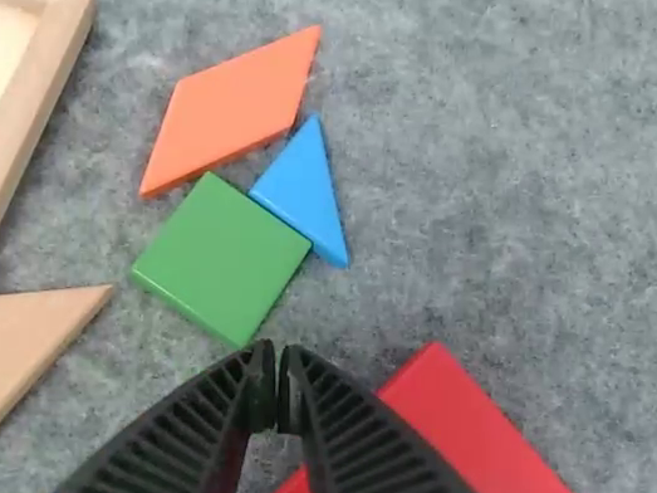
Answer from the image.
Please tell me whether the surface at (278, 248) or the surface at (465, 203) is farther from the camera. surface at (465, 203)
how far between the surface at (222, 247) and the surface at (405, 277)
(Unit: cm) 5.6
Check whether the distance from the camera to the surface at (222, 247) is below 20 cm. yes
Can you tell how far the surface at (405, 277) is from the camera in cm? 17.2
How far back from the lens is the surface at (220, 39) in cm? 17.8
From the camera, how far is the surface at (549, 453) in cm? 16.8
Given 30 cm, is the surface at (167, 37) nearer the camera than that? yes
